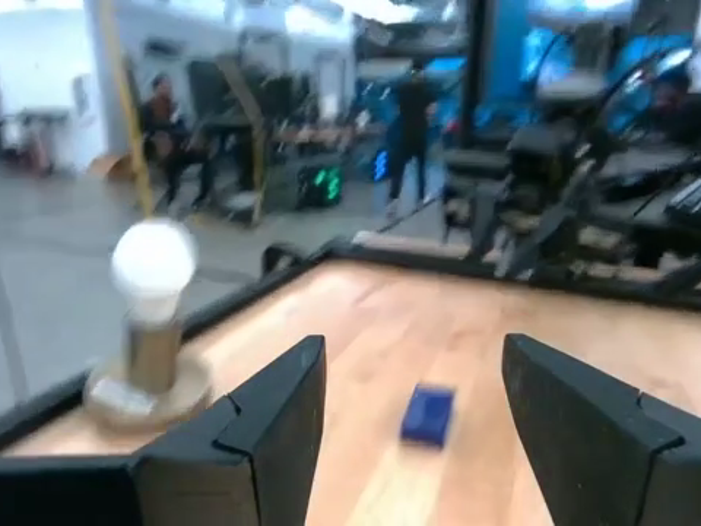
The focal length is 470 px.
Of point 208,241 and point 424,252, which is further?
point 208,241

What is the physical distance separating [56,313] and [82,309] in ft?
0.428

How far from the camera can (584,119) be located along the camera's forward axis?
447mm

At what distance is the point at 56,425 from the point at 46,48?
6.026 metres

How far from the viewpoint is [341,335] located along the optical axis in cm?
54.7

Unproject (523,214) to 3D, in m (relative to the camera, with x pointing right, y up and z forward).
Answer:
(0.171, 0.048, 0.461)

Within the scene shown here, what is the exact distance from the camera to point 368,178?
5.524 m

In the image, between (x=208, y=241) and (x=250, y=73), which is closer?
(x=208, y=241)

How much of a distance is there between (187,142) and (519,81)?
445.8 centimetres

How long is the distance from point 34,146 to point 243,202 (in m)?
2.542

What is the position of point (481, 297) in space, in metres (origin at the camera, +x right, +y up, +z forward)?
(0.186, -0.049, 0.664)

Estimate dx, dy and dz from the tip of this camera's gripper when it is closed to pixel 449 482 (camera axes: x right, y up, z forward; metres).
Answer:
(0.055, -0.134, 0.218)

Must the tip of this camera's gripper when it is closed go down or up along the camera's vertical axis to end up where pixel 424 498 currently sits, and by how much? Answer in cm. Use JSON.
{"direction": "down", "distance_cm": 13.9}

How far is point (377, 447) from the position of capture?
36.2cm

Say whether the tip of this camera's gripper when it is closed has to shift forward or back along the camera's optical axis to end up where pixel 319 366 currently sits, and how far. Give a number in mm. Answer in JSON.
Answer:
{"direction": "back", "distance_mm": 17}

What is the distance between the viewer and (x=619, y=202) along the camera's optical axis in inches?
38.60

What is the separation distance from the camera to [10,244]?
12.800 feet

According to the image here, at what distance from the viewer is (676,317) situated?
1.980ft

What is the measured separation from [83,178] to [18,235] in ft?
6.055

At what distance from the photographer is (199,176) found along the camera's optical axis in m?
5.079

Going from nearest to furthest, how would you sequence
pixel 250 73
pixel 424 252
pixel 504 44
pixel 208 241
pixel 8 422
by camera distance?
1. pixel 8 422
2. pixel 424 252
3. pixel 504 44
4. pixel 208 241
5. pixel 250 73

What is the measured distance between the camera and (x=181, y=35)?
514.6 cm

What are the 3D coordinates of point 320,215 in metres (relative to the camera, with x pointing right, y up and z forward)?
(-0.311, 0.500, 5.033)

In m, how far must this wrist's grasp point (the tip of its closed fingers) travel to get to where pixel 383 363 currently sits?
0.389

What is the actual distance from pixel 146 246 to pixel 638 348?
1.702 ft

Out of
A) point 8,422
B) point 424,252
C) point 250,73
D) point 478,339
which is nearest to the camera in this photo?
point 8,422
